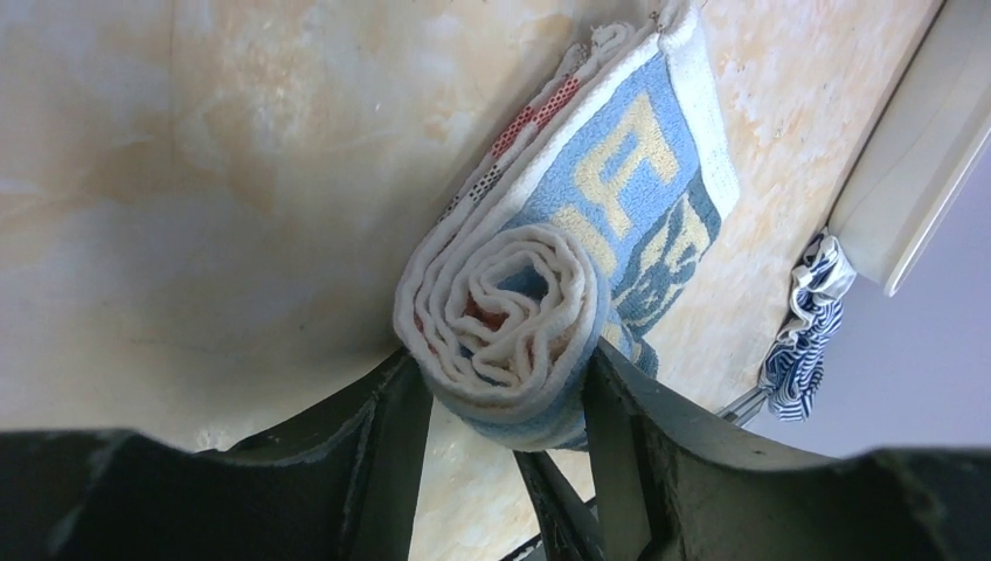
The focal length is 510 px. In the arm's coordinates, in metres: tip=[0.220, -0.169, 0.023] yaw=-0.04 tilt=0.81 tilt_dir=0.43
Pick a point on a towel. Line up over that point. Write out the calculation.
Towel: at (555, 257)
Going straight down, the gripper lands at: (465, 320)
Offset right in the picture ≈ 0.007 m
Offset up in the picture ≈ 0.032 m
Picture right, in the arm's axes = (cos(yaw), sin(yaw)) = (cos(-0.04), sin(-0.04)) = (0.999, -0.040)
Picture up, in the arm's axes = (-sin(yaw), cos(yaw)) = (0.040, 0.999)
Move = offset right × picture right + offset up × picture up = 0.007 × (0.999, -0.040) + 0.032 × (0.040, 0.999) = (0.008, 0.032) m
Goal = tip + move = (0.220, -0.169) + (0.008, 0.032) = (0.228, -0.137) m
Distance to move = √(0.008² + 0.032²) = 0.033 m
Lined up already (within 0.02 m)? 0.033 ≥ 0.02, so no
